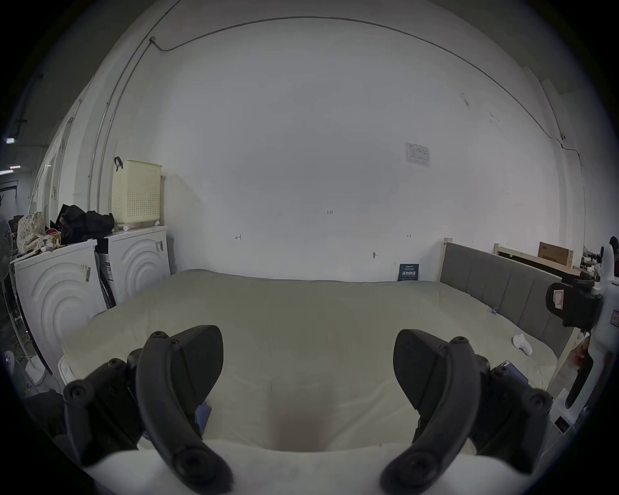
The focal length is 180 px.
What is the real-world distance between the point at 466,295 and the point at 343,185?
3.582 ft

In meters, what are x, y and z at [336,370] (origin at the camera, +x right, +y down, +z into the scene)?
(0.079, 0.360, 0.458)

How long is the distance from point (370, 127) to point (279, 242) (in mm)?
1078

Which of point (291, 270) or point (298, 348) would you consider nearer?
point (298, 348)

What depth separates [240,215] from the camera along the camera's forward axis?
48.23 inches

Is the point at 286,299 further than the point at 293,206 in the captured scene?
No

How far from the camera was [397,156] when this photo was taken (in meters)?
1.140

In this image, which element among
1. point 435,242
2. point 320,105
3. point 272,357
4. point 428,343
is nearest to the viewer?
point 428,343

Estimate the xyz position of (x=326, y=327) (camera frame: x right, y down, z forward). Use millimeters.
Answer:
(65, 316, 680)

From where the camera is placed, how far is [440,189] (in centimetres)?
117.1

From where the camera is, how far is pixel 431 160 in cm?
113.2

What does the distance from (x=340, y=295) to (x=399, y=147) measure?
114.4 centimetres

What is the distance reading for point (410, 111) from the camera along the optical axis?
105.9 cm

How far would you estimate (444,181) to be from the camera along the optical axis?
1158mm

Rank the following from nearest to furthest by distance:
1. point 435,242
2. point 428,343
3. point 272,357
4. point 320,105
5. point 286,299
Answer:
point 428,343 → point 272,357 → point 286,299 → point 320,105 → point 435,242

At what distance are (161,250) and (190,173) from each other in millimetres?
638

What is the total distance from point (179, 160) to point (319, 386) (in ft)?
5.685

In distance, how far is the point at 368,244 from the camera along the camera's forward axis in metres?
1.252

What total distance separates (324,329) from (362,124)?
133.2cm

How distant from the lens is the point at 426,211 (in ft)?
3.955

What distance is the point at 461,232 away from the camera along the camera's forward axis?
1.227 meters

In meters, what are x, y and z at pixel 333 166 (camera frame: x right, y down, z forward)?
(0.159, -0.559, 1.163)
